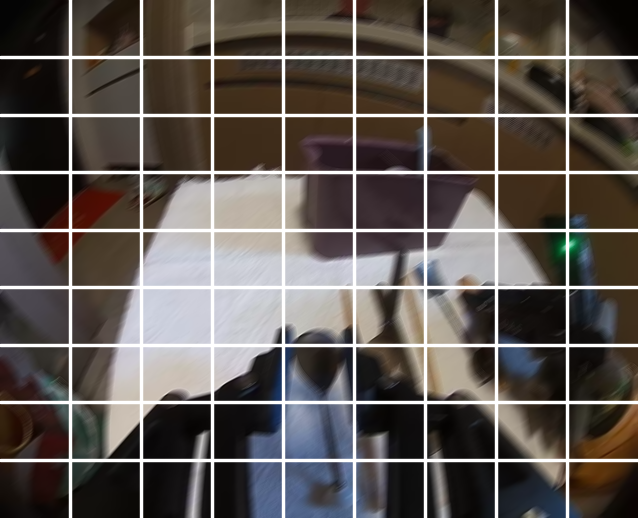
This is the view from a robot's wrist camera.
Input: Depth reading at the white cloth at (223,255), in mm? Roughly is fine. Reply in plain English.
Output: From the look of it, the white cloth at (223,255) is 259 mm from the camera.
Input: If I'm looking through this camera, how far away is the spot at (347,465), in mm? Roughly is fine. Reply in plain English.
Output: Relative to the camera, the spot at (347,465) sits at a depth of 138 mm.
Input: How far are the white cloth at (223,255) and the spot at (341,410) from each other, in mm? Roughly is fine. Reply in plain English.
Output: The real-world distance between the white cloth at (223,255) and the spot at (341,410) is approximately 197 mm.
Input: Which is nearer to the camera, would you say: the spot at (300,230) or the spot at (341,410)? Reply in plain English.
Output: Of the spot at (300,230) and the spot at (341,410), the shallower in depth is the spot at (341,410).
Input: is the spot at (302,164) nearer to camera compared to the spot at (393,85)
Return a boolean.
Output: False
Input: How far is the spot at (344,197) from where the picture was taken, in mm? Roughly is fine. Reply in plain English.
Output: In camera coordinates, the spot at (344,197) has a depth of 208 mm.
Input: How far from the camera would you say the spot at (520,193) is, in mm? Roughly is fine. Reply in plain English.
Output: The distance from the camera to the spot at (520,193) comes out to 610 mm.
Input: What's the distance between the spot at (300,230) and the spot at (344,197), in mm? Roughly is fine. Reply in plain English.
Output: Straight-line distance, the spot at (300,230) to the spot at (344,197): 99 mm.
